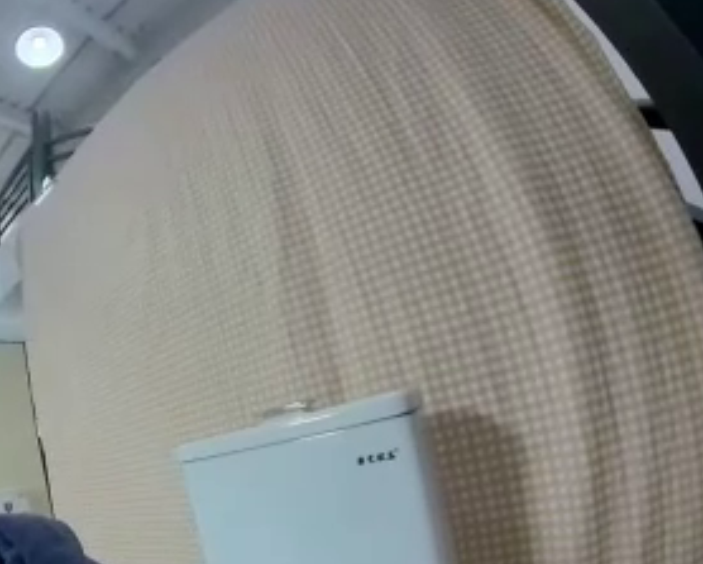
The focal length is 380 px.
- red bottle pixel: no red bottle in this image
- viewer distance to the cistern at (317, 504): 39.4 cm
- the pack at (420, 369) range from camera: not in view
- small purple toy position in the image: small purple toy not visible
